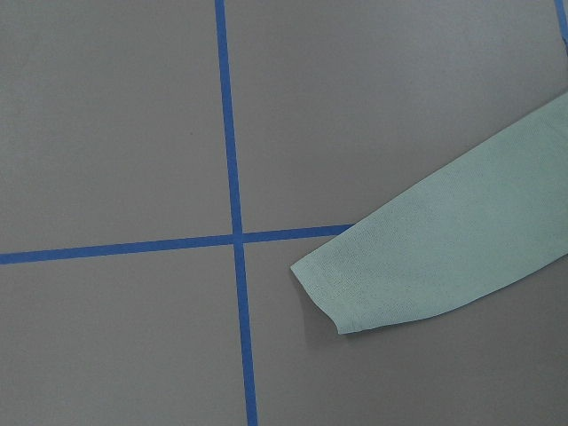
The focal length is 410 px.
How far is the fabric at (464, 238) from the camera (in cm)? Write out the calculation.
Physical size ≈ 13.7 cm
Endpoints: (427, 178), (496, 289)
Size in the image = √((496 − 427)² + (289 − 178)²) = 131 px
Depth = focal length × physical size ÷ size in the image = 410 × 13.7 ÷ 131 = 42.9 cm
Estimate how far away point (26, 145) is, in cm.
41.1
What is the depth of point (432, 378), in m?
0.418
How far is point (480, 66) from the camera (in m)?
0.466
